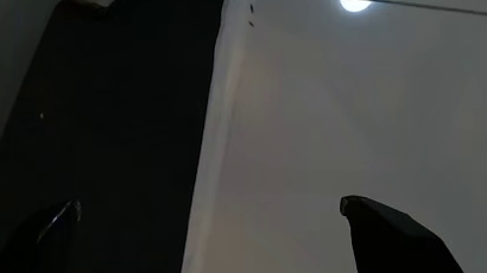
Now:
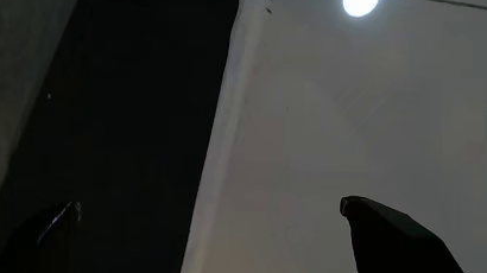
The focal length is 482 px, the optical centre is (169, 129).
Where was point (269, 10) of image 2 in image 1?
[251, 23]
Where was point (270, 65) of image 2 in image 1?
[255, 76]
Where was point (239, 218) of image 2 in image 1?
[234, 226]
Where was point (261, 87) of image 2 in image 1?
[248, 97]
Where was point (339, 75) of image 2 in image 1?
[324, 83]
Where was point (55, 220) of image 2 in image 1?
on the gripper
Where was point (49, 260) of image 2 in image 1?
on the gripper
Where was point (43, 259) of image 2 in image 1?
on the gripper
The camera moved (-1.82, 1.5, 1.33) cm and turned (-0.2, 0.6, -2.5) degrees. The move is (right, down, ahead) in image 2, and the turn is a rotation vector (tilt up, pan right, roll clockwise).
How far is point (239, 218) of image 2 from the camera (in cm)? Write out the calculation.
Match in image 1: (234, 226)
Lens distortion: small
With the camera's turn undone = (234, 226) rotated by (0.2, -0.6, 2.5) degrees = (225, 227)
Shift in x = 225 − 239 = -14 px
Pixels from centre = 225 − 169 = 56 px
Depth = (focal length × move right − pixels from centre × move ahead) ÷ shift = (482 × (-1.82) − 56 × 1.33) ÷ (-14) = (-877.24 − 74.48) ÷ (-14) = -951.72 ÷ (-14) = 68.0 cm
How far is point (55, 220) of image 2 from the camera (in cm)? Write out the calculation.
Match in image 1: it moves with the camera, so can't triangulate
Depth ≈ 9.3 cm
